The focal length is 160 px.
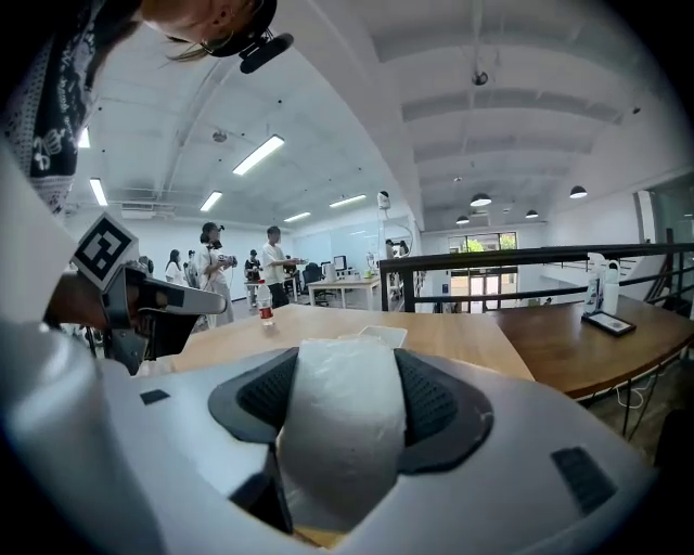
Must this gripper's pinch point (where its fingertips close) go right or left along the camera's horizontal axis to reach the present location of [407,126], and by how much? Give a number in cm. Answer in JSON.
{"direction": "right", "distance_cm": 112.9}

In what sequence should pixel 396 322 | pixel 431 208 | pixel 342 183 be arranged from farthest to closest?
pixel 431 208 → pixel 342 183 → pixel 396 322

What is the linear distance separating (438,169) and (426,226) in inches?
94.49

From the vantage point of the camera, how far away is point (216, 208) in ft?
14.581

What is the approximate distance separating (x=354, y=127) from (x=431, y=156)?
2041 millimetres

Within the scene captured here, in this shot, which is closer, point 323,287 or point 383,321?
point 383,321

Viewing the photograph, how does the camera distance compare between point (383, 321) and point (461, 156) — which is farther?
point (461, 156)

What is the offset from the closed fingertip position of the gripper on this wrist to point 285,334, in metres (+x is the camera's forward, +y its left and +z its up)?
(0.504, 0.245, -0.194)

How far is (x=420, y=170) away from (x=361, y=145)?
1.821m

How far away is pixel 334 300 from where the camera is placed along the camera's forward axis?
431.1 cm

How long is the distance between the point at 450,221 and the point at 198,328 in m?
8.017

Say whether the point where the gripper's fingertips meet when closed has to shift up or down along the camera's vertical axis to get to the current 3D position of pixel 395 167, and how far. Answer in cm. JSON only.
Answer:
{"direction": "up", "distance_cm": 143.2}

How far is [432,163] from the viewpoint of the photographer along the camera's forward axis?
356.0 cm

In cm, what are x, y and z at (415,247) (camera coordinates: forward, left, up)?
(483.3, -207.8, 77.8)

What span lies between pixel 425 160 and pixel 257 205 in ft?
18.757

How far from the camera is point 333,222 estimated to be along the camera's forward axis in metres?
6.095

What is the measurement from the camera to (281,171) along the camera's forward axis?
3883mm

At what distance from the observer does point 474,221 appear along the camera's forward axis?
500.6 centimetres

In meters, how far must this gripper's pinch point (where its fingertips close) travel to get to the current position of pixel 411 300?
0.862

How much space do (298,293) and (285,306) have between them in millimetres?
3841

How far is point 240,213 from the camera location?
202.60 inches

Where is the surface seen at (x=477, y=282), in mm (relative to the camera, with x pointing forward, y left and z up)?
(4961, -4591, -342)

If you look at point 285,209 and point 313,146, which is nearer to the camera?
point 313,146

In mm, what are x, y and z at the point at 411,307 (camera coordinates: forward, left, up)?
(884, -356, -196)

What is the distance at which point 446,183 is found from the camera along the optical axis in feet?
14.295

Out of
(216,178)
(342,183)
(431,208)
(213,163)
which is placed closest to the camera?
(213,163)

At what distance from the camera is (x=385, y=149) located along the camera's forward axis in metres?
1.482
